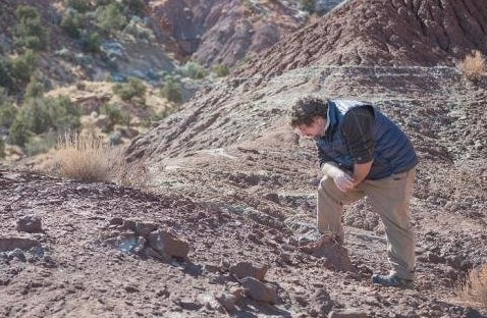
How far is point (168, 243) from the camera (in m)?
4.75
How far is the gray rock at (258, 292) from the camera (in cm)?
439.1
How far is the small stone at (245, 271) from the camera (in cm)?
466.8
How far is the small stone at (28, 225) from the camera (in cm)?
485.5
